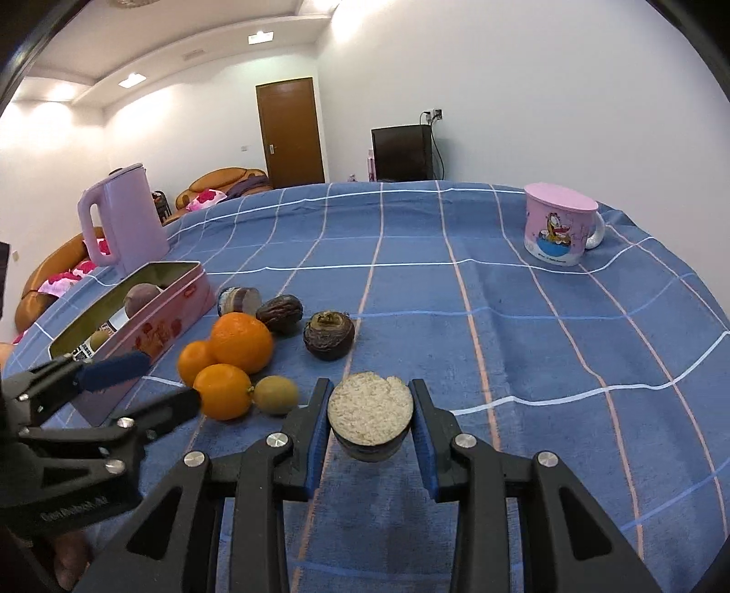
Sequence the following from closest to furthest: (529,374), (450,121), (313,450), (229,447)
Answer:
(313,450), (229,447), (529,374), (450,121)

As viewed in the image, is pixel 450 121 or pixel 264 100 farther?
pixel 264 100

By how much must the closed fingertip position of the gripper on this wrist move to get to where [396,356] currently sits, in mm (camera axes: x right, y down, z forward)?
(18, -8, 59)

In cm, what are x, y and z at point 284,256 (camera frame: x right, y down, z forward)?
(-10.9, -7.6, 35.2)

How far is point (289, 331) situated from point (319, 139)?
453.5 centimetres

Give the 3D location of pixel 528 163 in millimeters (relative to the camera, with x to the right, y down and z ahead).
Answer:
(679, -636, 920)

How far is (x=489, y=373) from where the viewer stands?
6.31 inches

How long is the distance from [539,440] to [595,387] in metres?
0.063

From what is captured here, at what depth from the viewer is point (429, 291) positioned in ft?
0.813

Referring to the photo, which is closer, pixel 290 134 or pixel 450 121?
pixel 450 121

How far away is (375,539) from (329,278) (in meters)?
0.244

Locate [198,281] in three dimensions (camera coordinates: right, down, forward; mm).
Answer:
(-172, -33, 246)

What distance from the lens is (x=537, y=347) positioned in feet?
0.588

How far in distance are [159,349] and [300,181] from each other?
4.436m

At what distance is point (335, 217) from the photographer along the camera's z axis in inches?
16.19

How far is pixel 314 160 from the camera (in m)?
3.900

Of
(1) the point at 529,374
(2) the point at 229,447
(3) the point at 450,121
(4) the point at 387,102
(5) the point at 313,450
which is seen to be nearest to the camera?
(5) the point at 313,450

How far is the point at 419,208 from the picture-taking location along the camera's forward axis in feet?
1.269

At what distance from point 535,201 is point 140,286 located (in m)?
0.455

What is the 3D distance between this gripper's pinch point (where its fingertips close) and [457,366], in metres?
0.071

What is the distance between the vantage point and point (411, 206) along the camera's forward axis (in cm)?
39.0

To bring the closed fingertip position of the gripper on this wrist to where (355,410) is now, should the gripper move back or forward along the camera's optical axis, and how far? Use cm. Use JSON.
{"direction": "back", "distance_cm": 3.1}

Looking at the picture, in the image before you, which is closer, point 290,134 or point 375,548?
point 375,548

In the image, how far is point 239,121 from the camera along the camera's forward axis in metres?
3.083

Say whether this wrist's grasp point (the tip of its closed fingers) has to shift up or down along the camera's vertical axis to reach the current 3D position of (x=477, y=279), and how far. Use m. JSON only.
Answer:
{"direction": "up", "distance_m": 0.069}

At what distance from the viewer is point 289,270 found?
0.315 m

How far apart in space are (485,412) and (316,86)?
4.772m
